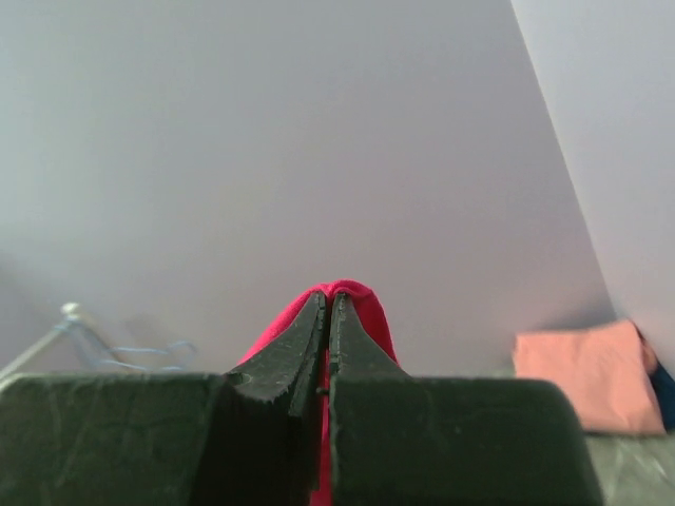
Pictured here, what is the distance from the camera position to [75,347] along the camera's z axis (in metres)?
0.904

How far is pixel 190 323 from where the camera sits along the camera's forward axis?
95.8 cm

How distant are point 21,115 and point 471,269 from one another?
914 mm

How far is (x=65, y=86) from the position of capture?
0.742 m

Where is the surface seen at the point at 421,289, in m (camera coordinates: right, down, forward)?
(0.158, 0.081, 0.870)

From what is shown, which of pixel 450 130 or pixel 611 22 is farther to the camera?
pixel 450 130

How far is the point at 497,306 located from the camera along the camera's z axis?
86.9cm

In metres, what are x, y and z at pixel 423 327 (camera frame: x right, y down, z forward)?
(0.169, 0.167, 0.907)

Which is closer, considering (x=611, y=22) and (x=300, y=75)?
(x=611, y=22)

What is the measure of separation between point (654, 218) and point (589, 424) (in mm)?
365

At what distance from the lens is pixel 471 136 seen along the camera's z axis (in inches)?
28.81

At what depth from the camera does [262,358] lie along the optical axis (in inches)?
3.42

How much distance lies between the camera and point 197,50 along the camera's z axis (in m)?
0.699

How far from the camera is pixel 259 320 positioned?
3.082 ft

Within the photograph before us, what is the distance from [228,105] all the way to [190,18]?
5.75 inches

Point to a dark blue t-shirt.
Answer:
(662,392)

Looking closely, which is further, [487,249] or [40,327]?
[40,327]

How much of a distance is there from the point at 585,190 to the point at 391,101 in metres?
0.365
